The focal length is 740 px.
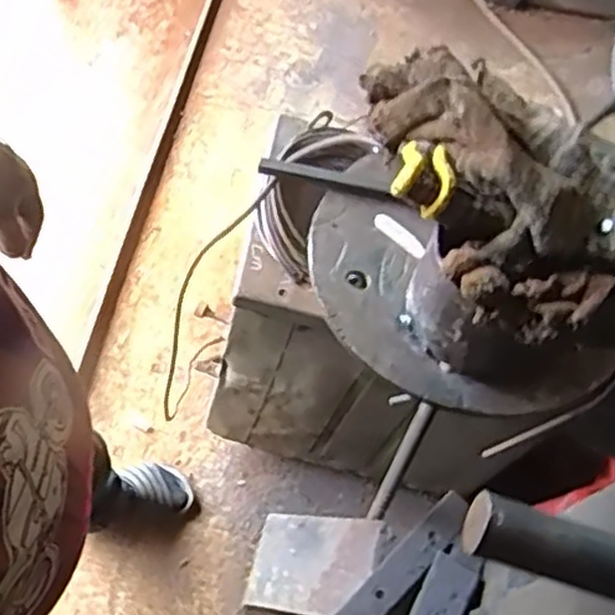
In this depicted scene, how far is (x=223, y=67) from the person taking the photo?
183.9 cm

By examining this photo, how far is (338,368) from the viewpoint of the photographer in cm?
100.6

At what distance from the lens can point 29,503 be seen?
0.300 meters

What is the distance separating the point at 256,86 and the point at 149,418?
0.896 metres

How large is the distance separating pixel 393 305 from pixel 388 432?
27.34 inches

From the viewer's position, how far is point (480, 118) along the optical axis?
47.0cm

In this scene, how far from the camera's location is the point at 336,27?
1964mm

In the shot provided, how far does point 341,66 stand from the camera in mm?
1901

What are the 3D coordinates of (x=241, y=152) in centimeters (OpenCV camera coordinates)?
(-16.5, -35.1, 170.9)

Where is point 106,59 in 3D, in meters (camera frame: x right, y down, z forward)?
(-0.524, -0.628, 1.856)

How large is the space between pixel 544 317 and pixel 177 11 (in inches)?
70.52

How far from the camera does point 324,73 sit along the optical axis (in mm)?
1881

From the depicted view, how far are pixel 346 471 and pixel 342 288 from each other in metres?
0.828

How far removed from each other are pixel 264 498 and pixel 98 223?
72.0 cm

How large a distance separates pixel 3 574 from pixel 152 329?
118.6 cm

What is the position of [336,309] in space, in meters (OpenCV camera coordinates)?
(0.016, 0.004, 0.549)

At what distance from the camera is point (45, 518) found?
31.0 centimetres

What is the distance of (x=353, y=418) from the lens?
1.154 metres
